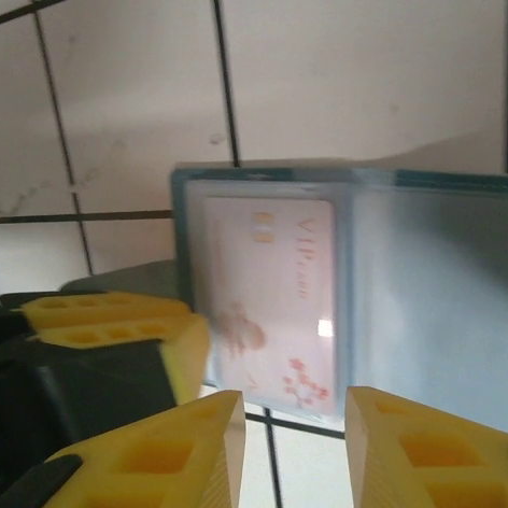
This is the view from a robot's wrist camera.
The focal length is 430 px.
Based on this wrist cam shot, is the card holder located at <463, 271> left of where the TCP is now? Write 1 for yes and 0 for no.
0
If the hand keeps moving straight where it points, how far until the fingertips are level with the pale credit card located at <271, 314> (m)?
around 0.076m
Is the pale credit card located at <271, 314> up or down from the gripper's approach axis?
down
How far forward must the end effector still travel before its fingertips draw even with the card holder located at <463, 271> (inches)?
around 2.0in
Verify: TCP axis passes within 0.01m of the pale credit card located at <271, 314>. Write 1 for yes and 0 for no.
0
